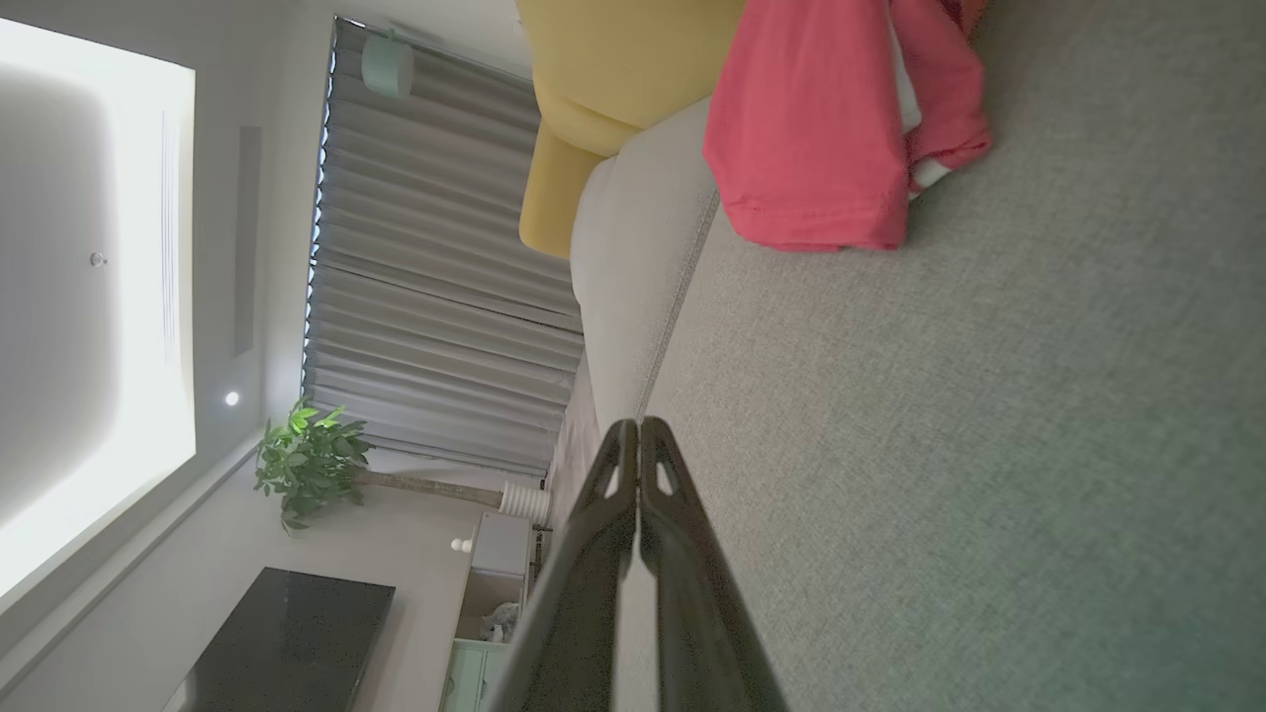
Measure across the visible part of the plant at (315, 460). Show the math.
True size: about 74.9 cm
Edges: (268, 495), (363, 427)
Apparent size = sqrt((363 - 268)^2 + (495 - 427)^2) = 117 px
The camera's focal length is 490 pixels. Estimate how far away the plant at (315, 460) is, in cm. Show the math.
Depth = focal length * true size / apparent size = 490 * 74.9 / 117 = 313.7 cm
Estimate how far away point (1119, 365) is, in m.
0.106
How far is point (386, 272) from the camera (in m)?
3.526
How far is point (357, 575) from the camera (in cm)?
286.7
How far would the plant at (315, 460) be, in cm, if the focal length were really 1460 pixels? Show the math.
Depth = focal length * true size / apparent size = 1460 * 74.9 / 117 = 934.6 cm
